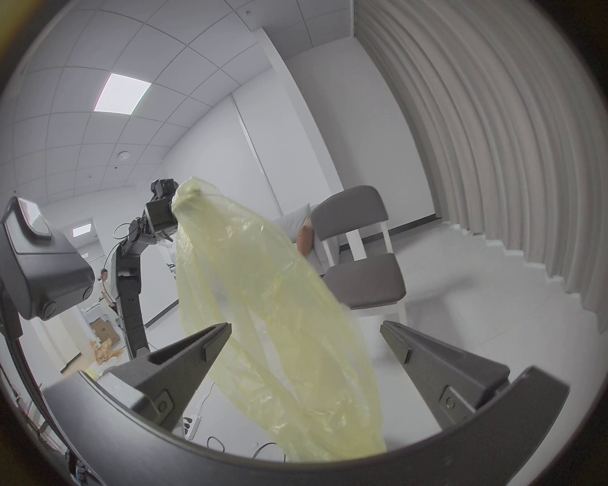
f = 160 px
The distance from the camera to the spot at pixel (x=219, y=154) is 7.4 feet.
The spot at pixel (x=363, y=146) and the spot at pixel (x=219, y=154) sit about 7.1 feet from each other.
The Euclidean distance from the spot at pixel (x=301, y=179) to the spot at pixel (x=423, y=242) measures 5.4 feet.
